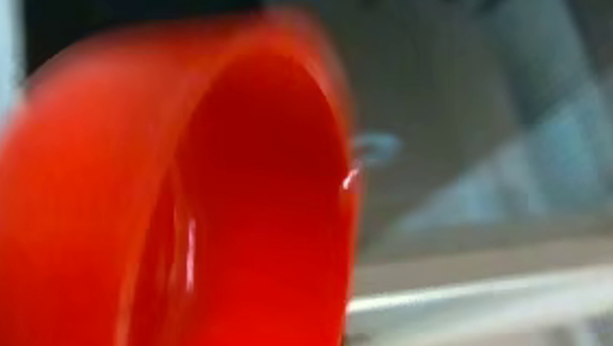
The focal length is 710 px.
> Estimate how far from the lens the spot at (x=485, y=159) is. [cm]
The depth is 97.9 cm.
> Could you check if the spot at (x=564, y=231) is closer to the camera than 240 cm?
yes
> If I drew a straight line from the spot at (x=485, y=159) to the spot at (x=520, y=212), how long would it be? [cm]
Best guess: 16.7 cm.
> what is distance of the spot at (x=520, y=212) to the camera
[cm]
Its depth is about 110.5 cm.
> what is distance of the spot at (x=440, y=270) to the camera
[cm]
The depth is 118.2 cm.
